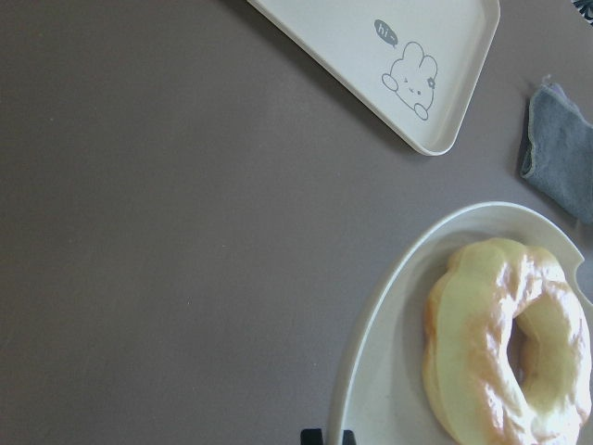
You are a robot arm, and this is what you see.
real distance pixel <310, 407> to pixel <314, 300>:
8 cm
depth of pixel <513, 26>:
48 cm
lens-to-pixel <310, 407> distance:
31 cm
